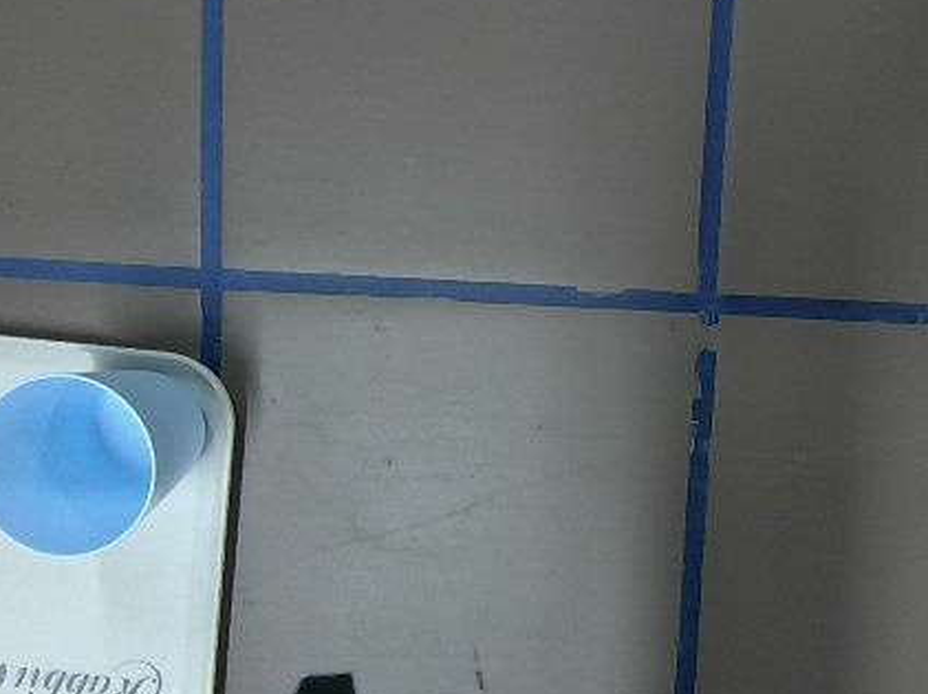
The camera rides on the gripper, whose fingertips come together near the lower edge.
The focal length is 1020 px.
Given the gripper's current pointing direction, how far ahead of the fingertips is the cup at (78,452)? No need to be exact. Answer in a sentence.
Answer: The gripper's remaining advance to be level with the cup at (78,452) is 313 millimetres.
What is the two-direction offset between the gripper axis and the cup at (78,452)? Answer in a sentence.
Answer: The gripper should go 252 millimetres to the left and 39 millimetres down.
